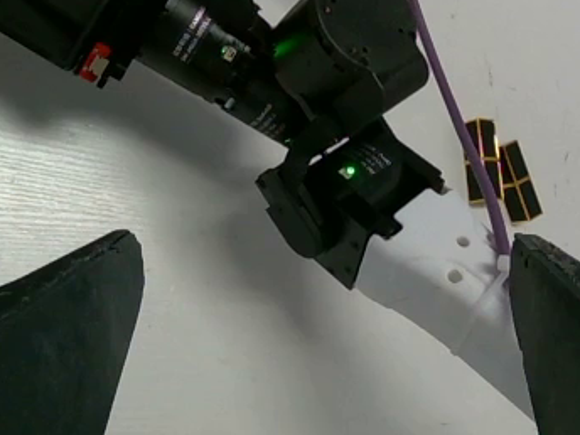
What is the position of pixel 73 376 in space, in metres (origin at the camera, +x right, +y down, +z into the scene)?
(-0.037, 0.027, 0.120)

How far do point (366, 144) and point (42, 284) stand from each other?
0.265 m

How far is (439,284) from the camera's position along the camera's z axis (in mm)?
330

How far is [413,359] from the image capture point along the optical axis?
0.521 m

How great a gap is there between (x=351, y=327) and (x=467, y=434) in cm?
14.5

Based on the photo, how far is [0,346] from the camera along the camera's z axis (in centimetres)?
9.6

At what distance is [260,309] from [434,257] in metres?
0.162

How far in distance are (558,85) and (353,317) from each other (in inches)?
14.15

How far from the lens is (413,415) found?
514 millimetres

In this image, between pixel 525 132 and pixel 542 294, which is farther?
pixel 525 132

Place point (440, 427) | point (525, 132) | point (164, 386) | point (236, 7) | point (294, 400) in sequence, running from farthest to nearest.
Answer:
1. point (525, 132)
2. point (440, 427)
3. point (294, 400)
4. point (164, 386)
5. point (236, 7)

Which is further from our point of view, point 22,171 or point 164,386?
point 164,386

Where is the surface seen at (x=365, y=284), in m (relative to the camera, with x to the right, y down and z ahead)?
(0.042, 0.036, 0.363)

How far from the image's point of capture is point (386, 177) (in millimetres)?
356

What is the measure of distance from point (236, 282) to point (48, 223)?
126mm

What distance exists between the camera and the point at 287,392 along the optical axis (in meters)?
0.463

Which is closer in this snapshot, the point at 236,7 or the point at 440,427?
the point at 236,7

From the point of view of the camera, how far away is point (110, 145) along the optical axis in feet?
1.384

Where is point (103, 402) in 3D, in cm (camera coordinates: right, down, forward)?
(-3.6, 3.6, 13.4)

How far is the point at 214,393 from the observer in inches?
17.17

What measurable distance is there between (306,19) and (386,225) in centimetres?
11.2

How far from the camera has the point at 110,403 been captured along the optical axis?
138mm

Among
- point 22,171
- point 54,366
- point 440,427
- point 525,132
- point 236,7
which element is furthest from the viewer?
point 525,132
